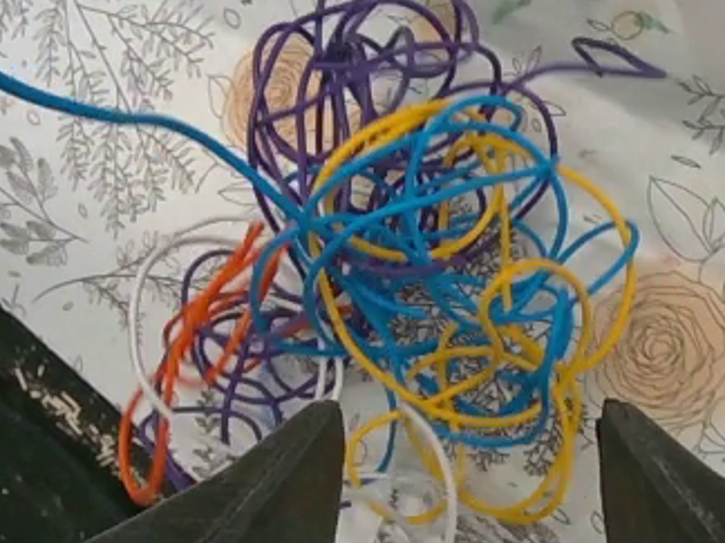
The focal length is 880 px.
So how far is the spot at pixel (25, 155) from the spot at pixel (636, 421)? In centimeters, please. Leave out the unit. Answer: 27.5
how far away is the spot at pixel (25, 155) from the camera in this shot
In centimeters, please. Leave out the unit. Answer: 34.0
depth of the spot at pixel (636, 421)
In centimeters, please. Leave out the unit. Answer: 12.8
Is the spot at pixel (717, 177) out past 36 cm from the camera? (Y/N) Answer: N
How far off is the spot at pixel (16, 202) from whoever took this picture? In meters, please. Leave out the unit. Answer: 0.338
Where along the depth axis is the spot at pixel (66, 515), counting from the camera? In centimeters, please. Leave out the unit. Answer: 30.5
